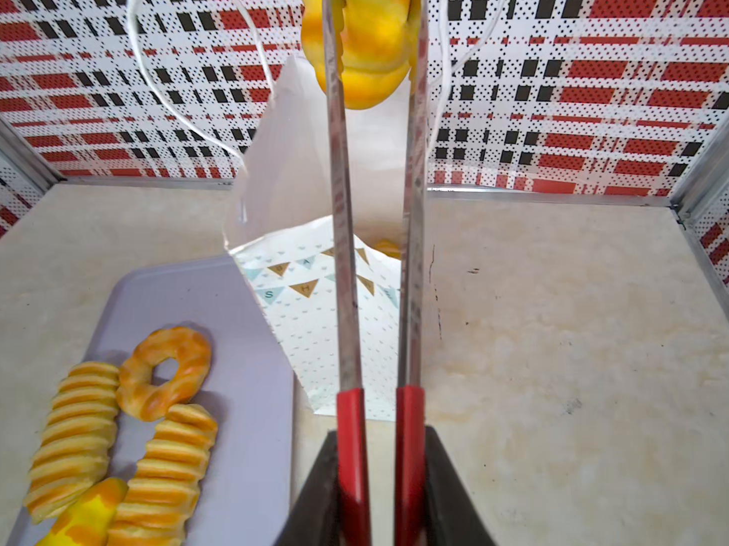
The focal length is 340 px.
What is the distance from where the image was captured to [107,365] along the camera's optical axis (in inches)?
16.18

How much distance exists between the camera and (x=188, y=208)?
607 millimetres

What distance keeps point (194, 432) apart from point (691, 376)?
1.748 ft

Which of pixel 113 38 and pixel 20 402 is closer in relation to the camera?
pixel 20 402

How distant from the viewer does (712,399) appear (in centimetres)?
33.8

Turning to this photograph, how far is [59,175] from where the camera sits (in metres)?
0.730

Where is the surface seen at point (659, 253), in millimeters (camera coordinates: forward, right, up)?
(444, 411, 26)

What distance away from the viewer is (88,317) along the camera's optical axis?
1.623 feet

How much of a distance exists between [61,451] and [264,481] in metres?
0.200

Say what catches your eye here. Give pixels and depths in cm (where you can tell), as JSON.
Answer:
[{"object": "ring doughnut", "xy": [165, 372]}, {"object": "yellow bun", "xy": [76, 532], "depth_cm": 31.2}]

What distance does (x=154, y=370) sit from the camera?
0.433 metres

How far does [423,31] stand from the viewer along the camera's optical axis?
0.129 meters

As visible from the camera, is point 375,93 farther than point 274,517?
No

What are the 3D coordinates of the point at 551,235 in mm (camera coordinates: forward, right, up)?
(484, 278, 53)

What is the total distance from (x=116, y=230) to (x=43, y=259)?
0.111m

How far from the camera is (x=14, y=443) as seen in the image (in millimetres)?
405

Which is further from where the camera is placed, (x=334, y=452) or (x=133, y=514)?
(x=133, y=514)

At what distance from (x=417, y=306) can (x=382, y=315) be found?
0.129 meters
